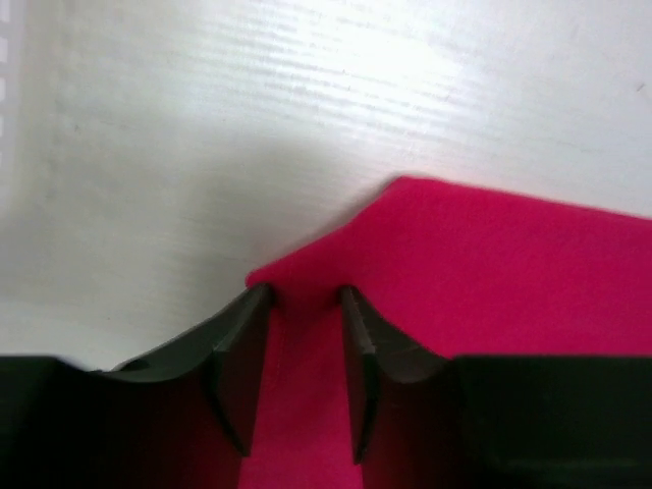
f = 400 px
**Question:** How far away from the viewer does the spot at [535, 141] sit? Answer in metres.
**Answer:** Roughly 0.149 metres from the viewpoint.

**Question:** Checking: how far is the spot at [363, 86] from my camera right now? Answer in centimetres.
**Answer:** Maybe 13.9 centimetres.

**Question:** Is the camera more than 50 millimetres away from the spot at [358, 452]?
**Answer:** yes

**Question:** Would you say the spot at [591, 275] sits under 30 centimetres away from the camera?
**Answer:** yes

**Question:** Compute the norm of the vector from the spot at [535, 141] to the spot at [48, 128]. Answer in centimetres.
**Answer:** Just about 17.5 centimetres.

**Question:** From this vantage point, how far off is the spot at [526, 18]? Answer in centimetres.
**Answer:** Its depth is about 13.6 centimetres.

